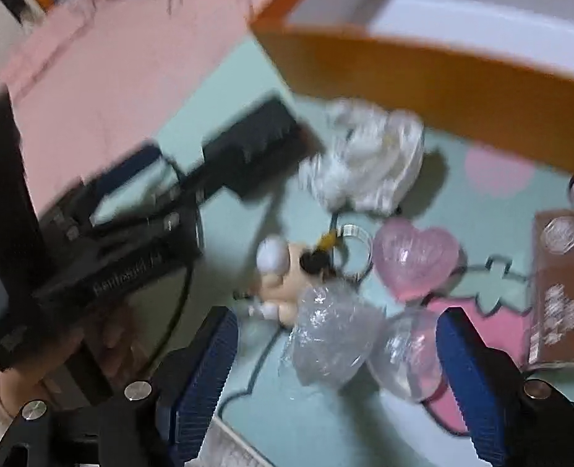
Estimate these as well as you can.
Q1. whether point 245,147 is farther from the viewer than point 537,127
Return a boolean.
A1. true

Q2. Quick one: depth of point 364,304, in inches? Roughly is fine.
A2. Depth: 6 inches.

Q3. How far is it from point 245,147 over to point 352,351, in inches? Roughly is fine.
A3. About 5 inches, straight-line.

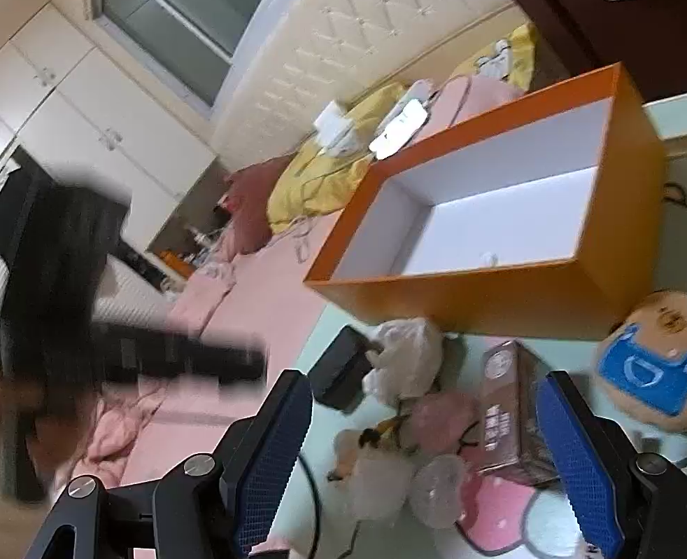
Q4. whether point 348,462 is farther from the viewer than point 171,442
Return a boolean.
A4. false

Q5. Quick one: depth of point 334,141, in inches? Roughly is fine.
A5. Depth: 39 inches.

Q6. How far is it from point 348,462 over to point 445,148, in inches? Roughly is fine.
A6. About 9 inches, straight-line.

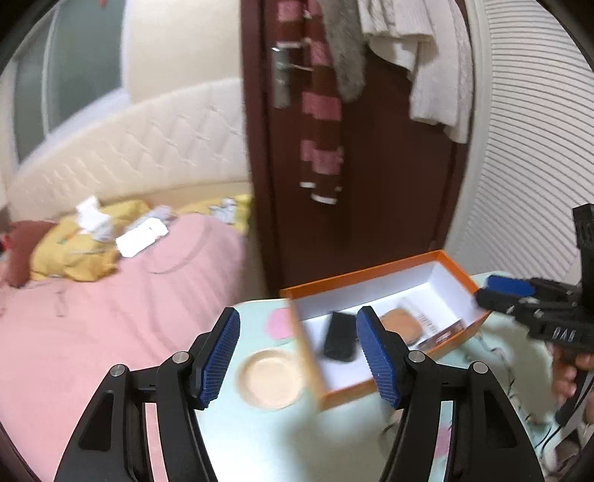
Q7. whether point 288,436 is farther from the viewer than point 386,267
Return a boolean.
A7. false

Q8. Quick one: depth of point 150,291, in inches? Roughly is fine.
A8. Depth: 18 inches.

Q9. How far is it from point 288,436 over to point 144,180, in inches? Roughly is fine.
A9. About 34 inches, straight-line.

